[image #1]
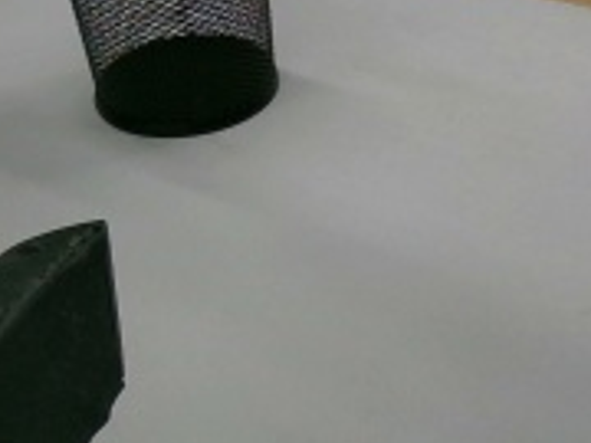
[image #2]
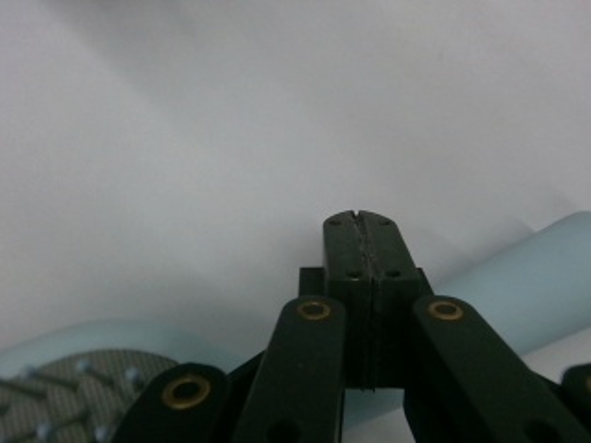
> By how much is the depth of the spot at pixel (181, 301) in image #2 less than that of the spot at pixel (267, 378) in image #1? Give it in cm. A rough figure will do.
9 cm
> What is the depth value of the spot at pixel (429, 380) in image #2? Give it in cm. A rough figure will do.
6 cm
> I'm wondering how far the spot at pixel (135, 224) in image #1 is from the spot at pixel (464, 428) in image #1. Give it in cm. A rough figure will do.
14 cm
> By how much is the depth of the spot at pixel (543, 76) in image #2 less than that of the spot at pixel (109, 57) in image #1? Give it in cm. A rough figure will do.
14 cm
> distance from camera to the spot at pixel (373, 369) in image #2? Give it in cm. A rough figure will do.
8 cm
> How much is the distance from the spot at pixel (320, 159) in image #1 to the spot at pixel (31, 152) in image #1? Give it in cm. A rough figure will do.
12 cm
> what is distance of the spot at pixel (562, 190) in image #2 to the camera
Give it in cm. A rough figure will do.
14 cm
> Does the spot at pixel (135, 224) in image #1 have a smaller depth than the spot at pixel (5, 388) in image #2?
no
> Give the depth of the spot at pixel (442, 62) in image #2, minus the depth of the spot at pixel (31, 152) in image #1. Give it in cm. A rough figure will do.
-16 cm
